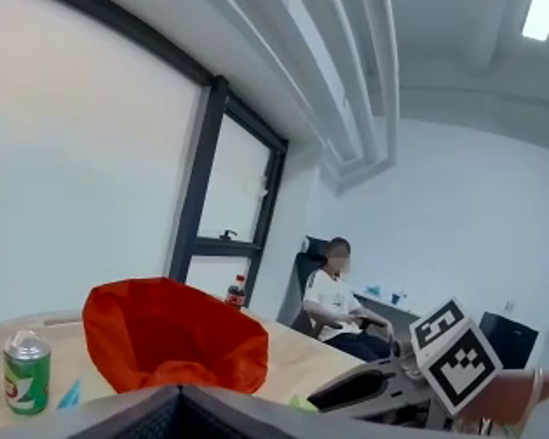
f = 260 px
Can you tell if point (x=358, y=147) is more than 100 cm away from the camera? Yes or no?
Yes

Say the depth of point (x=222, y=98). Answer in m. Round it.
1.33

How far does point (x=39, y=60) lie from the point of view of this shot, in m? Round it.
0.57

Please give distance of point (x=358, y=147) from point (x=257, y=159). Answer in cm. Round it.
114

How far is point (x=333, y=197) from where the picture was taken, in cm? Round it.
282

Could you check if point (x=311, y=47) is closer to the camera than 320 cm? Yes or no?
Yes

